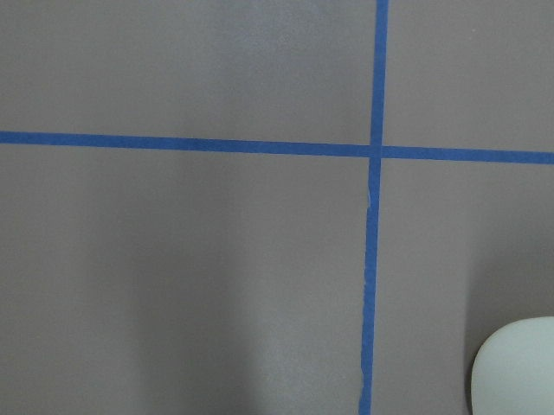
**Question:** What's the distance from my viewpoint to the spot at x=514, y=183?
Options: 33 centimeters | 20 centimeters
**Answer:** 33 centimeters

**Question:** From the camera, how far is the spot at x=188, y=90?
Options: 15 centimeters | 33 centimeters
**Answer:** 33 centimeters

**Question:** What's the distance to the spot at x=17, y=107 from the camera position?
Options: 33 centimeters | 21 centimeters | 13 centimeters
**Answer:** 33 centimeters

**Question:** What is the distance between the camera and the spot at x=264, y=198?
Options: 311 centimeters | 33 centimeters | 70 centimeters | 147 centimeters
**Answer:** 33 centimeters

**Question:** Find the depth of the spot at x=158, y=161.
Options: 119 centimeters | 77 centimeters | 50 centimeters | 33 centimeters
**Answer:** 33 centimeters

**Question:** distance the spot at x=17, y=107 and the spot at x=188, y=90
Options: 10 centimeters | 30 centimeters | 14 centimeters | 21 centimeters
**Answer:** 14 centimeters

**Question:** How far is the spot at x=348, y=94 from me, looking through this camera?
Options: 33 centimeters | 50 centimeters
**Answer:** 33 centimeters

